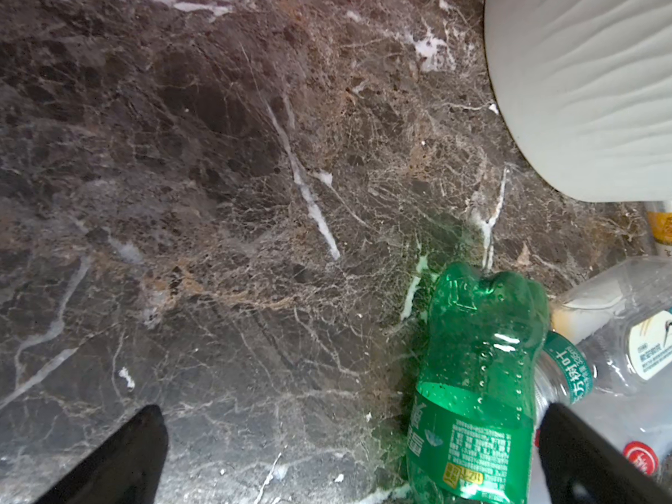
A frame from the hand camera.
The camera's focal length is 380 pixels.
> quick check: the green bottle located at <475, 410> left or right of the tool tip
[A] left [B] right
B
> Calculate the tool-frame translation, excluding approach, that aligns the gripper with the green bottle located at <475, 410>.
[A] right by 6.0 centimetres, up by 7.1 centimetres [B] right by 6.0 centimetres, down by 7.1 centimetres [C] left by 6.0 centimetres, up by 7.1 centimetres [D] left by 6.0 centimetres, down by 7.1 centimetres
B
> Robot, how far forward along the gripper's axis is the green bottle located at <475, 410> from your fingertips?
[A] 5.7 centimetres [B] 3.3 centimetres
A
